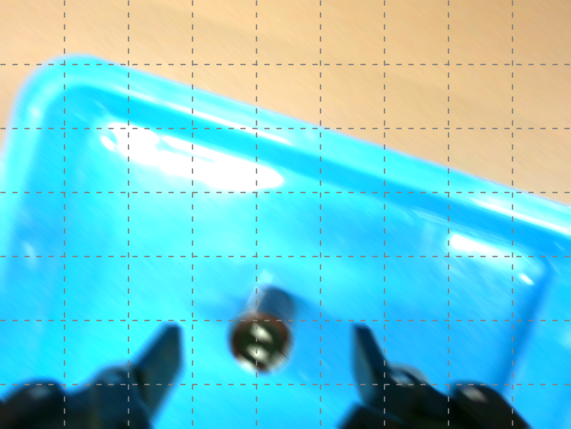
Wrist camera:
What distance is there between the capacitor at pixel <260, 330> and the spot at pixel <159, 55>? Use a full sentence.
The distance separating the capacitor at pixel <260, 330> and the spot at pixel <159, 55> is roughly 167mm.
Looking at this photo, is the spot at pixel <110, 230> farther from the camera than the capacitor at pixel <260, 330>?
Yep.
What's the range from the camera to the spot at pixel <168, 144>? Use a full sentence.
The photo places the spot at pixel <168, 144> at a depth of 204mm.
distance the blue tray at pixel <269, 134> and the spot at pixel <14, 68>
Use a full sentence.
The blue tray at pixel <269, 134> and the spot at pixel <14, 68> are 167mm apart.
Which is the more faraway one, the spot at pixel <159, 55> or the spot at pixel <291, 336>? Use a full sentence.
Between the spot at pixel <159, 55> and the spot at pixel <291, 336>, the object deeper in the scene is the spot at pixel <159, 55>.
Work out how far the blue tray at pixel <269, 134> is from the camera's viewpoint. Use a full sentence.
The scene depth at the blue tray at pixel <269, 134> is 172mm.
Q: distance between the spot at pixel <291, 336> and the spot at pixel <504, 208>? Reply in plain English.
Straight-line distance, the spot at pixel <291, 336> to the spot at pixel <504, 208>: 122mm.
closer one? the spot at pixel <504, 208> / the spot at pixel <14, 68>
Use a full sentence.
Of the spot at pixel <504, 208> and the spot at pixel <14, 68>, the camera is closer to the spot at pixel <504, 208>.
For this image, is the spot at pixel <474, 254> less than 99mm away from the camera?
Nope.
